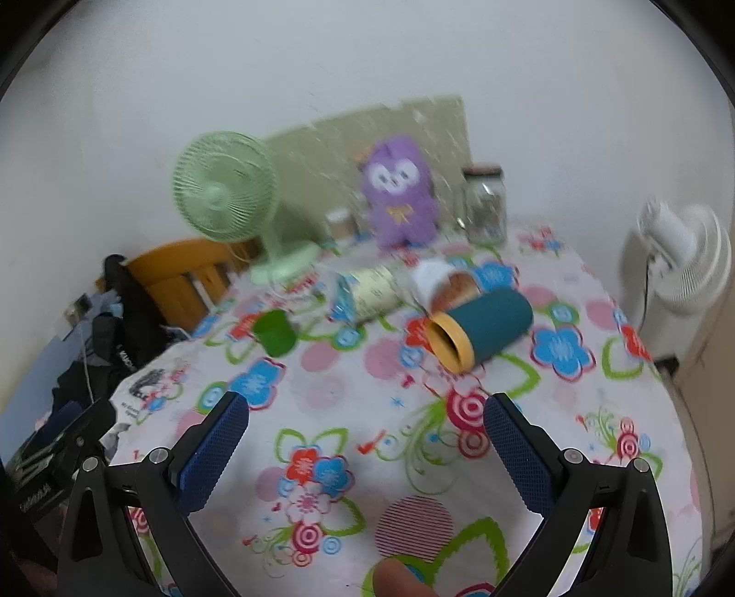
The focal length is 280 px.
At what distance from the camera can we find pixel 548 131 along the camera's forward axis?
41.1 cm

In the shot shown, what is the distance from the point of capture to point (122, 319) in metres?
0.69

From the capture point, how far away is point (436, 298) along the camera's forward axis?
0.32 meters

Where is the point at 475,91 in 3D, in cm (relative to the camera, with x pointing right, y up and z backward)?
(22.0, 44.6, -40.2)

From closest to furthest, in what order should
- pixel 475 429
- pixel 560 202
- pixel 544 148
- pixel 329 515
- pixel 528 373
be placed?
pixel 329 515 → pixel 475 429 → pixel 528 373 → pixel 544 148 → pixel 560 202

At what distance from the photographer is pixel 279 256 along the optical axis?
585 mm

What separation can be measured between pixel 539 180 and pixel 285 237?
0.63 m

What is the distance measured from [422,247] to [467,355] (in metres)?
0.32

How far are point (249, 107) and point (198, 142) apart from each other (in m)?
0.22

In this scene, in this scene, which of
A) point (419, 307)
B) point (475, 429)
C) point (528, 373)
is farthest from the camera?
point (419, 307)

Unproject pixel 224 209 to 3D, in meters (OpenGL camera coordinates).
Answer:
(-0.242, 0.181, -0.422)

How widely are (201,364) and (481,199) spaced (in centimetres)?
53.2

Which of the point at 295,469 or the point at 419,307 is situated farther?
the point at 419,307

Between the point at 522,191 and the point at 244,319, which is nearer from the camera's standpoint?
the point at 244,319

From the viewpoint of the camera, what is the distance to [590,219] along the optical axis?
50.2 centimetres

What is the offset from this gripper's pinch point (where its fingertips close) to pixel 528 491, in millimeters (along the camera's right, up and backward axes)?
(50, -19, 64)

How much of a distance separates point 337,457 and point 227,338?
0.30 metres

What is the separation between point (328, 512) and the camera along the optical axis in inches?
7.50

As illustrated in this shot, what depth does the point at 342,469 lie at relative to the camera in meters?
0.22

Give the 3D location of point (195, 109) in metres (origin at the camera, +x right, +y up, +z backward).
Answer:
(-0.427, 0.515, -0.471)

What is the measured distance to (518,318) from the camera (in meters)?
0.26

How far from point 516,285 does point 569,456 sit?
35.1 centimetres

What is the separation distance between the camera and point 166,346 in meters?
0.87

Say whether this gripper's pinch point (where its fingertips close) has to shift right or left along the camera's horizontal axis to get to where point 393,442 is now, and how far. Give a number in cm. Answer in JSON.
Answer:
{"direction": "right", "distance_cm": 2.4}

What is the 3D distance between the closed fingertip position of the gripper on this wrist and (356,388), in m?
0.17

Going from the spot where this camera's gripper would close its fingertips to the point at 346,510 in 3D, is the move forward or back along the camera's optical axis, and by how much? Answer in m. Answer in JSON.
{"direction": "forward", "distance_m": 0.061}
